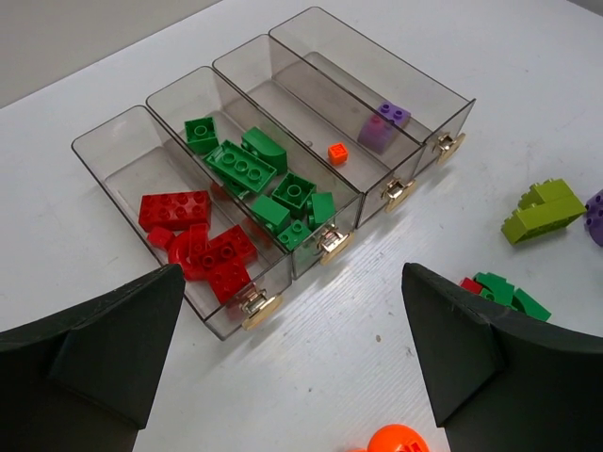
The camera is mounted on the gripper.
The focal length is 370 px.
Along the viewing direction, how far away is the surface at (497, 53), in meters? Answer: Approx. 0.482 meters.
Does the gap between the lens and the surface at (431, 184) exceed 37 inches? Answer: No.
